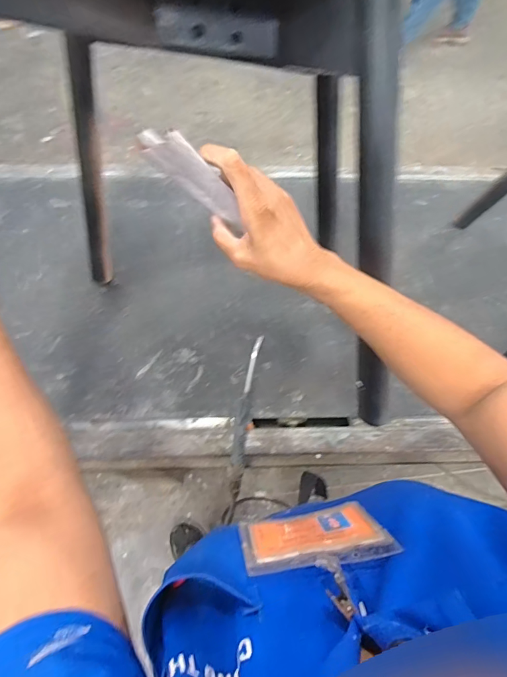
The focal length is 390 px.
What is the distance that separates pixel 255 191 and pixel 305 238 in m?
0.058

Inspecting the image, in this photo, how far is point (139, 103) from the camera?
6.700 ft

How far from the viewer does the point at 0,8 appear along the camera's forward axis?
1.019 ft

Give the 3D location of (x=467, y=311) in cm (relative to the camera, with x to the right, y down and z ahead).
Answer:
(45.9, -5.9, 82.9)

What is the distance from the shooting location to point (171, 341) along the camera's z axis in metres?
0.772

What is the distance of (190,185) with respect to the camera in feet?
1.057

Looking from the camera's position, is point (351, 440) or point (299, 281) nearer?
point (299, 281)

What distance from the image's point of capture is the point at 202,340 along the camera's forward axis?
2.530 feet

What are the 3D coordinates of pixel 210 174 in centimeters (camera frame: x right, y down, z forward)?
(-3.4, -13.0, 30.7)

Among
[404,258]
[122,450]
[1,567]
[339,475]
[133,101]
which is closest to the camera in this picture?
[1,567]

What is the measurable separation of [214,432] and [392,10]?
23.95 inches

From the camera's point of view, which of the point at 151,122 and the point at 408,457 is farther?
the point at 151,122

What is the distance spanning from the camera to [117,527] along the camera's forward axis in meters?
1.298

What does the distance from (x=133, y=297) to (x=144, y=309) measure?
40 mm

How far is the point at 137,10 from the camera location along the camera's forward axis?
36.3 centimetres

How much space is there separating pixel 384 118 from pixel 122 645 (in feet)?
1.462

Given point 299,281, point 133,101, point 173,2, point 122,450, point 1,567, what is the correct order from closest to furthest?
point 1,567 → point 299,281 → point 173,2 → point 122,450 → point 133,101

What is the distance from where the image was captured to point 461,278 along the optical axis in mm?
849

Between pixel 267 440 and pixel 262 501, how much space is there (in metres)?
0.723

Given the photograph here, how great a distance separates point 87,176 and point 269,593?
0.682 m

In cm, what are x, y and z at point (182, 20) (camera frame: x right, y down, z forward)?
(-6.9, -30.7, 37.4)

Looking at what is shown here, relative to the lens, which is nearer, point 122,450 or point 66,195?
point 122,450

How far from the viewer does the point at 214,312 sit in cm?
80.2
